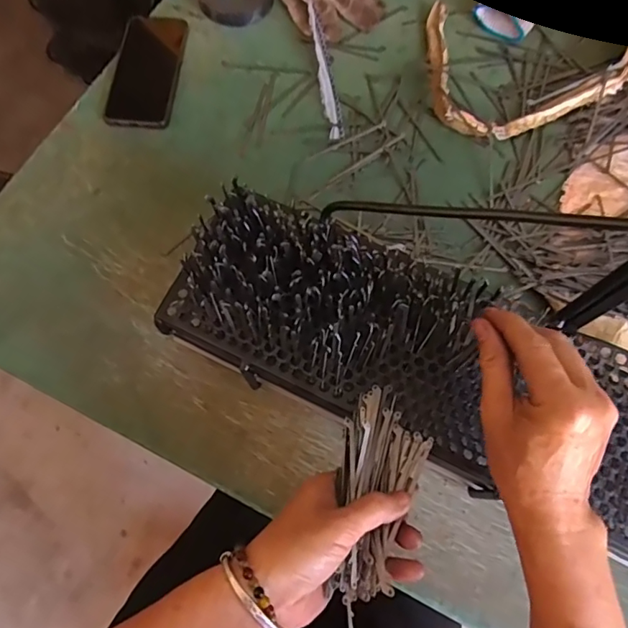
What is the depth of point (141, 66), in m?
0.58
